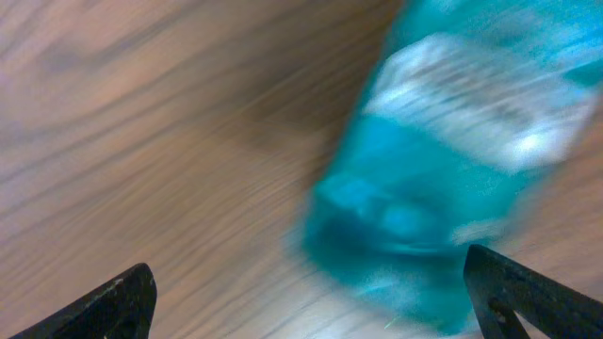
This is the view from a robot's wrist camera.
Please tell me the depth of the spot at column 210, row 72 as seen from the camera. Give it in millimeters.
The spot at column 210, row 72 lies at roughly 162 mm from the camera.
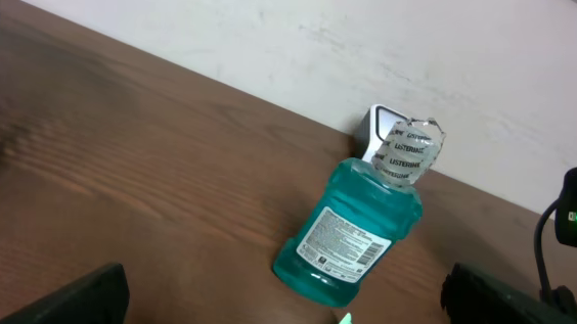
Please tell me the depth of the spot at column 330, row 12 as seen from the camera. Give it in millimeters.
The spot at column 330, row 12 lies at roughly 539 mm from the camera.
